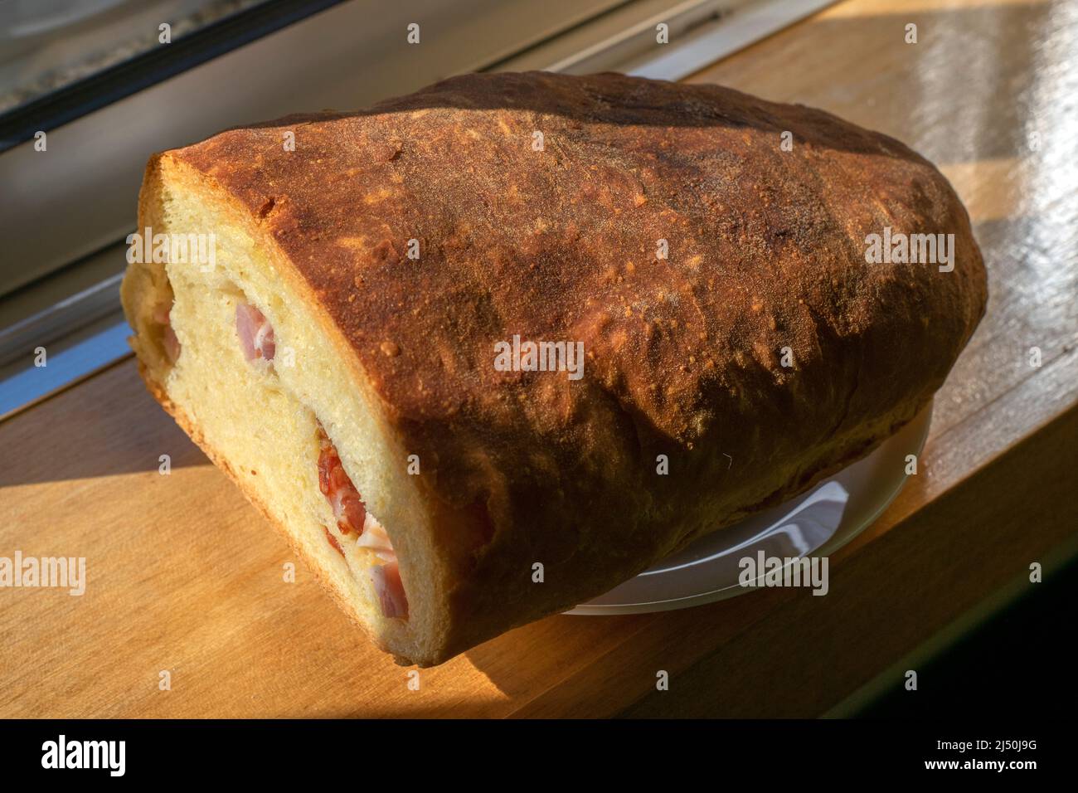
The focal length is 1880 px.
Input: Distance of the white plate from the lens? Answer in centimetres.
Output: Roughly 48.6 cm from the viewpoint.
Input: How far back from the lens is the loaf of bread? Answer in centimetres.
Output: Maybe 43.3 cm.
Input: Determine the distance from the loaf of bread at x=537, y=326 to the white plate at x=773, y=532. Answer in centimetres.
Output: ~9.6 cm
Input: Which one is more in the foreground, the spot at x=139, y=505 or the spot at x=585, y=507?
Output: Looks like the spot at x=585, y=507.
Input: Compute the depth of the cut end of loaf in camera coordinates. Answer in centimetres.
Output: Somewhere near 46.3 cm.
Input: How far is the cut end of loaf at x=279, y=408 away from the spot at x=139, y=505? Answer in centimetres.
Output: Straight line: 6.9 cm.
